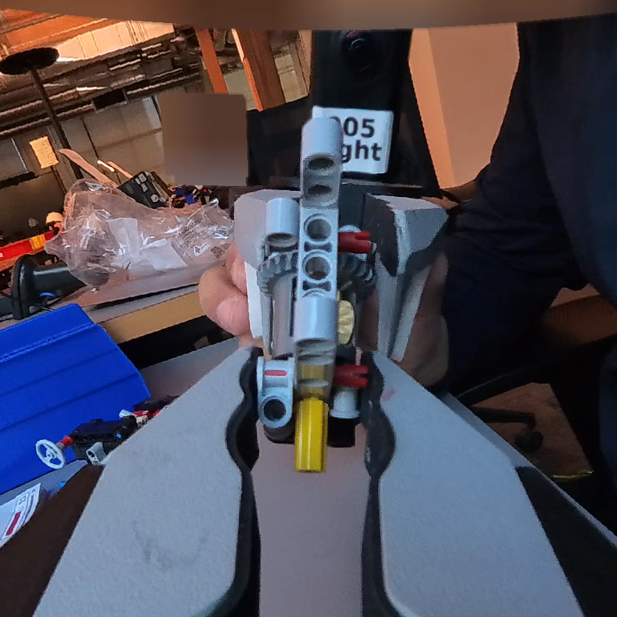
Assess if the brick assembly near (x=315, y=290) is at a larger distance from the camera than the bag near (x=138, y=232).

no

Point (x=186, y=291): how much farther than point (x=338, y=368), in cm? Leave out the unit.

57.2

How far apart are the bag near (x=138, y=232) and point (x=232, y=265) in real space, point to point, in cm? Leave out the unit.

58.8

